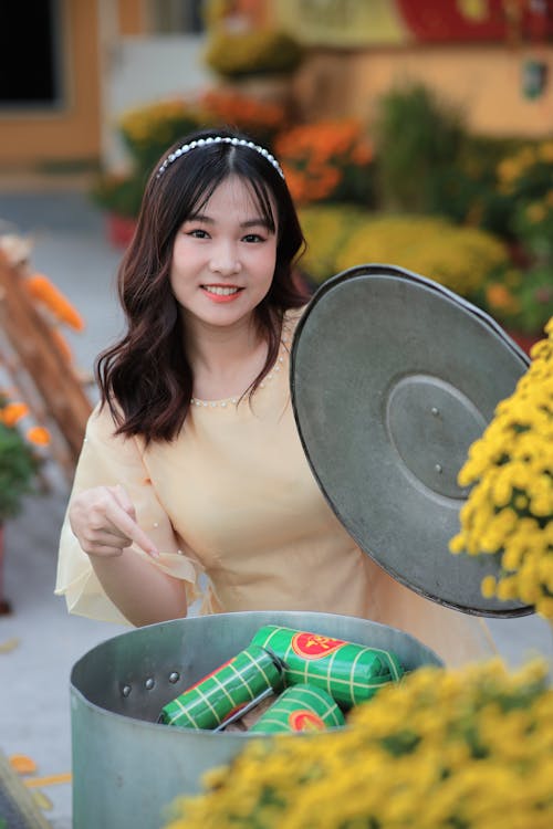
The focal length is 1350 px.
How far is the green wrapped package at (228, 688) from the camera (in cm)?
185.4
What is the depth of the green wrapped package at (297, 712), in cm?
180.1
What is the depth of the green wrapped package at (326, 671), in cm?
188.9
